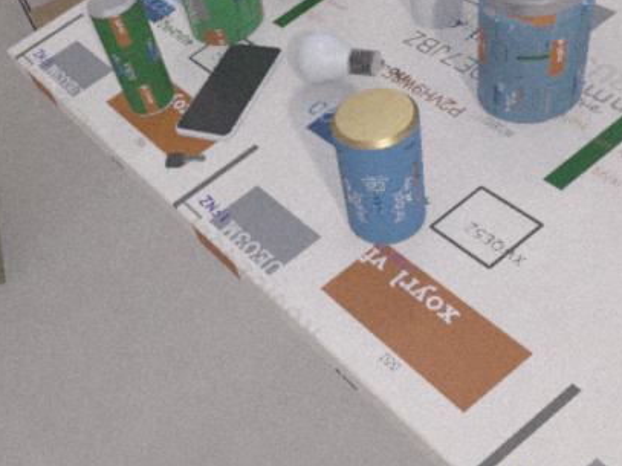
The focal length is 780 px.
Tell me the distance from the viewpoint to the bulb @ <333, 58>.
approx. 79.1 centimetres
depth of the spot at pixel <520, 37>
approx. 67.1 centimetres
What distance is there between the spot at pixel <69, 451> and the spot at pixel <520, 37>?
approx. 132.1 centimetres
